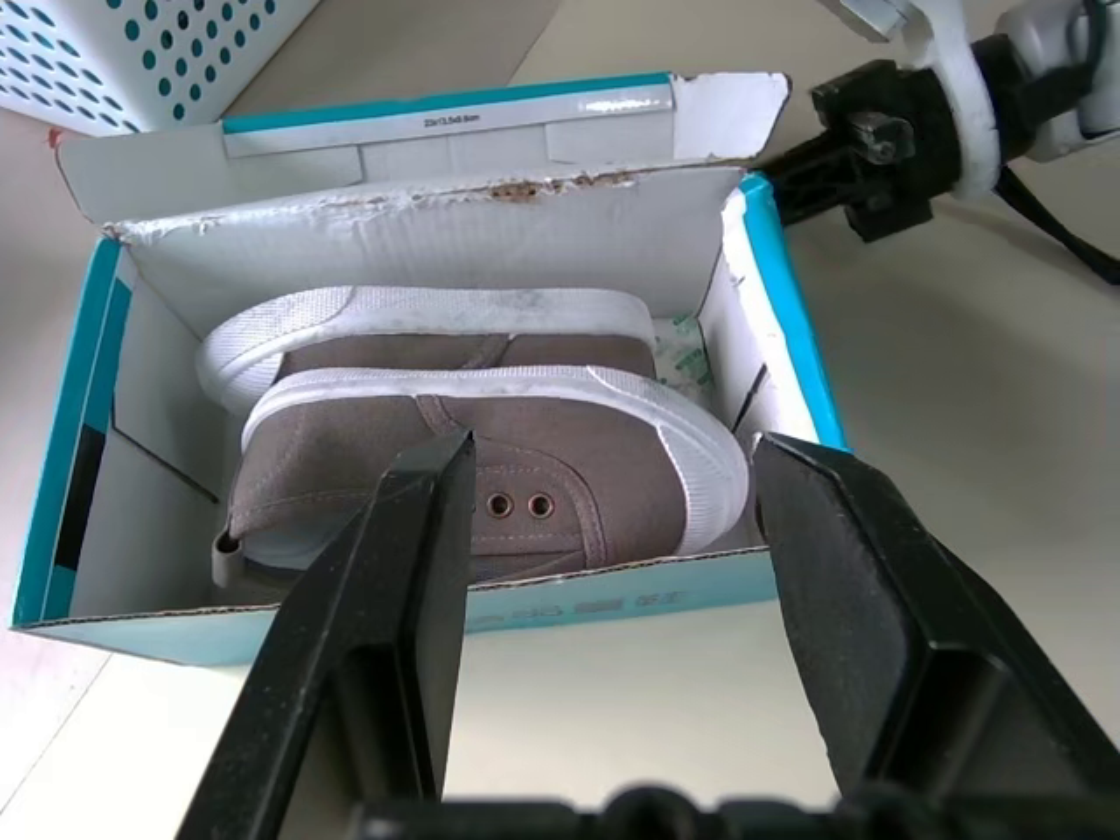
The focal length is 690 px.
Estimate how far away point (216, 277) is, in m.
0.216
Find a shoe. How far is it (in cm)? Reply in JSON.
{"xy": [413, 328], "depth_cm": 20.3}
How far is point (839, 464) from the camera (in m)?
0.082
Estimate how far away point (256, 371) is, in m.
0.207
